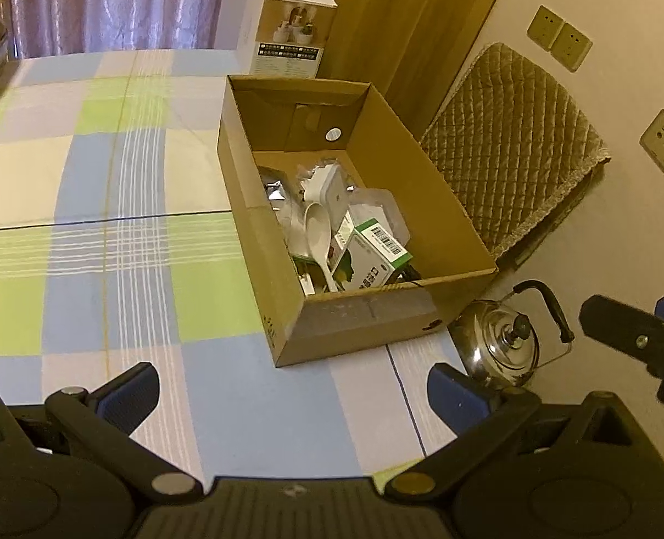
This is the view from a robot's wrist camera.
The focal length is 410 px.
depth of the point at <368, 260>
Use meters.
about 0.385 m
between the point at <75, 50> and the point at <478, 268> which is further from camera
the point at <75, 50>
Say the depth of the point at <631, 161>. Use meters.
about 0.626 m
